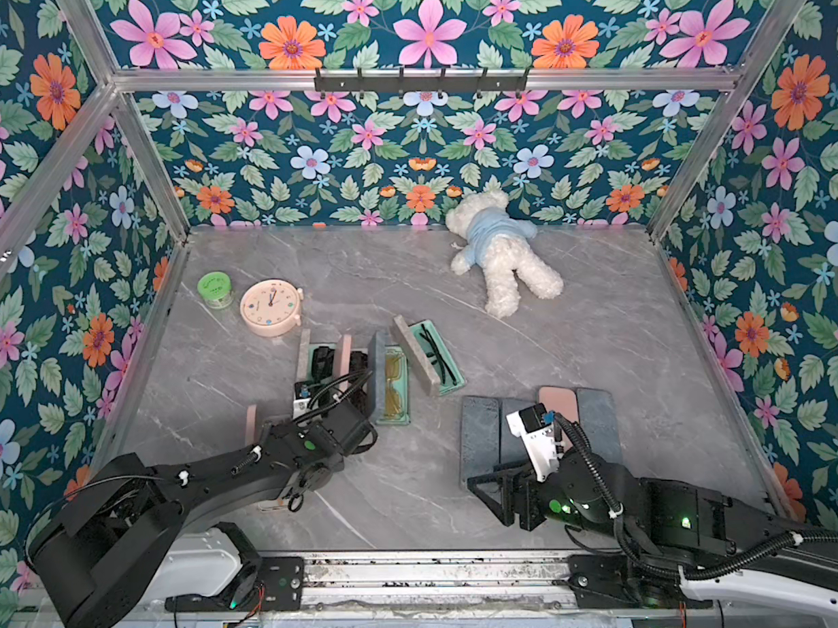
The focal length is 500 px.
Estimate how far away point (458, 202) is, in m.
1.18
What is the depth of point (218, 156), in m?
1.10
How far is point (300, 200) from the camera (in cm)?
120.4
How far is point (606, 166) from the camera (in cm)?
112.6
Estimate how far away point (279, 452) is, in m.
0.61
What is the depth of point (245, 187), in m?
1.16
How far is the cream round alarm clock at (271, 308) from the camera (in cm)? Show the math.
Real span ≈ 13.1 cm
Opposite edges: (271, 278), (271, 337)
Span in pixels = 337 - 278 = 59 px
Depth = focal length * real span / span in pixels = 500 * 13.1 / 59 = 111.0 cm
